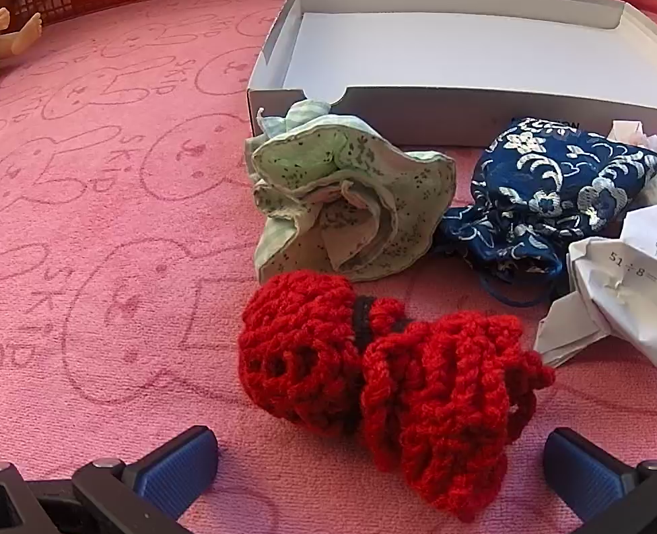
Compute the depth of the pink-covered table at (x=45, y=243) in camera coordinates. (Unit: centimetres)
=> Somewhere near 22.6 cm.
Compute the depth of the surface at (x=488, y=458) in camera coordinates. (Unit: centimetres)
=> Somewhere near 10.5 cm.
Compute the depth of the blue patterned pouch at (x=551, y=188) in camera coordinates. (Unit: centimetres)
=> Somewhere near 17.2 cm.
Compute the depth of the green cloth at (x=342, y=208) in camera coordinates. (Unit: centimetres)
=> Somewhere near 17.2 cm.
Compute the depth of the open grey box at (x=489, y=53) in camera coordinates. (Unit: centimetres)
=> Somewhere near 32.5 cm.
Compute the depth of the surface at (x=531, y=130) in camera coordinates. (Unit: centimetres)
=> Somewhere near 19.9 cm.
